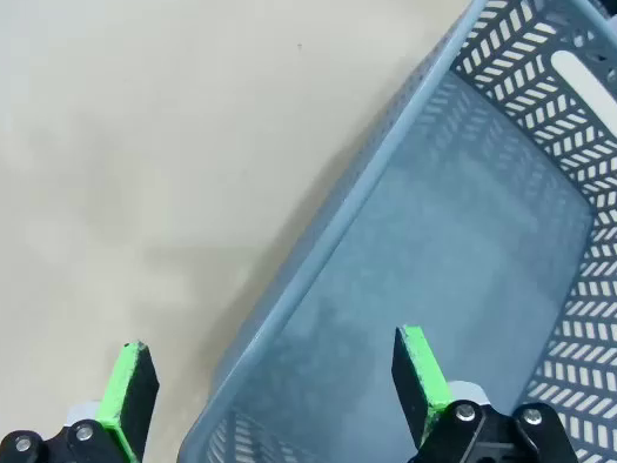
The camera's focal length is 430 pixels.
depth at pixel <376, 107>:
282 mm
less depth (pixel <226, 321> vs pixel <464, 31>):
pixel <464, 31>
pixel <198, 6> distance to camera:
262 mm
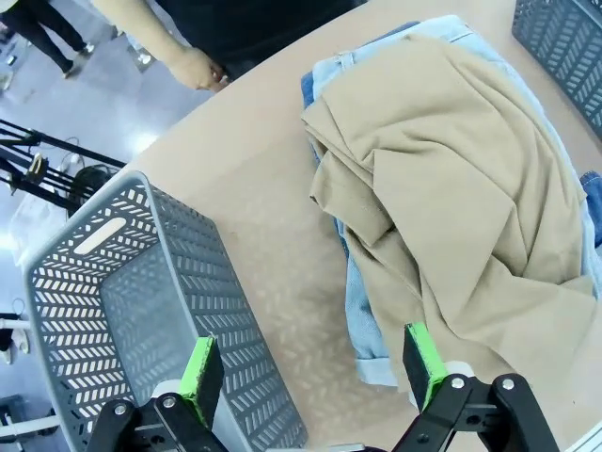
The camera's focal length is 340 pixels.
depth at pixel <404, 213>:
200 mm
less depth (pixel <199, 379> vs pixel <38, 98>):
pixel <199, 379>
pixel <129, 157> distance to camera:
1617 mm
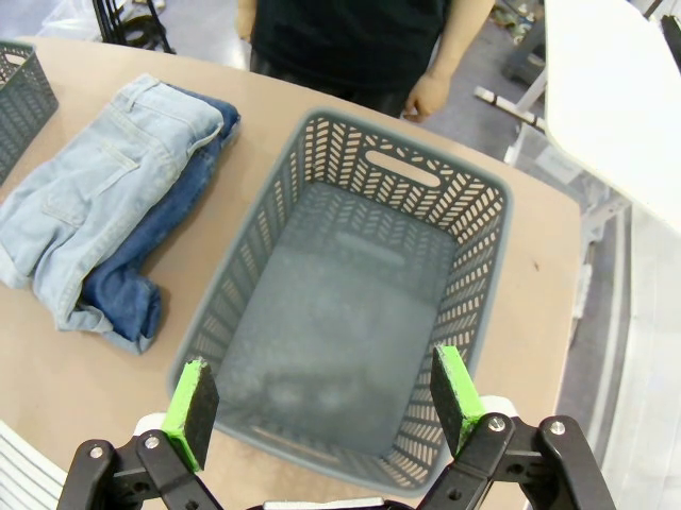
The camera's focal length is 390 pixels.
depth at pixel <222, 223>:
442 mm
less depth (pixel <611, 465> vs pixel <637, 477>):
pixel <637, 477>
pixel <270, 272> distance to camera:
424 mm
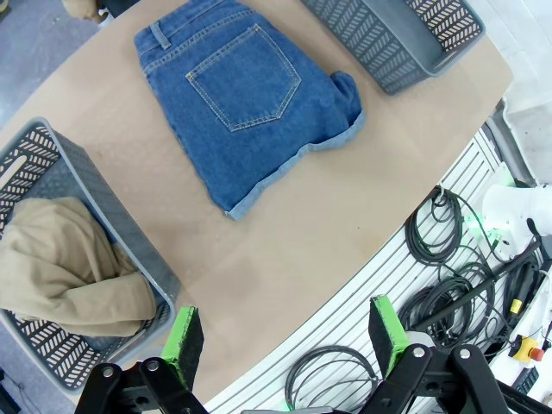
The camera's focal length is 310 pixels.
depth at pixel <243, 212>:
438 mm
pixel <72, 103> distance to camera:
412 mm
